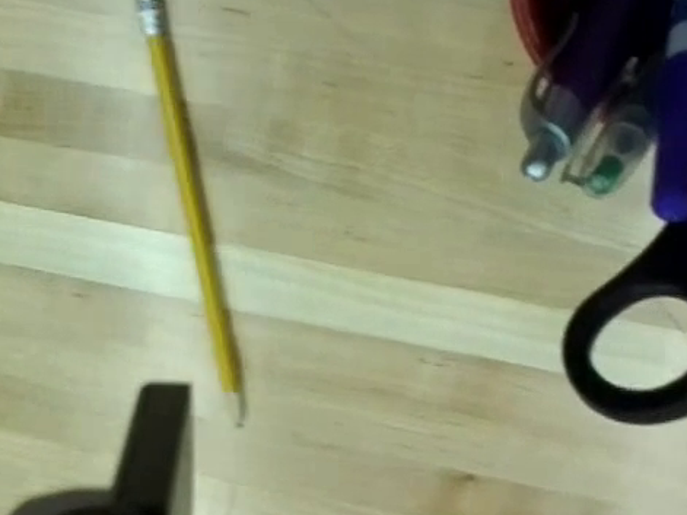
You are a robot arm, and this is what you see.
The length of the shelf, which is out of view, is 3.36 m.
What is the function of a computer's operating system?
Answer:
An operating system manages a computer's hardware and allows other programs to run.
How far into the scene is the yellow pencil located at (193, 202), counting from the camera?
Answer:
40 centimeters
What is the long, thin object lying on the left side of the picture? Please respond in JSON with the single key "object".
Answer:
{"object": "pencil"}
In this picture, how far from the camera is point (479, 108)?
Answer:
38 centimeters
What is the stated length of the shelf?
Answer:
3.36 m
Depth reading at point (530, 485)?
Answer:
44 centimeters
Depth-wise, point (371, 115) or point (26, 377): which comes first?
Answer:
point (371, 115)
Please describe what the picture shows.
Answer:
The picture shows a yellow pencil lying on a light wooden surface, with several pens in a red container at the upper right, a black ring-shaped handle below them, and a blurred dark object at the lower left.
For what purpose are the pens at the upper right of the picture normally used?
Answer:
Writing or drawing
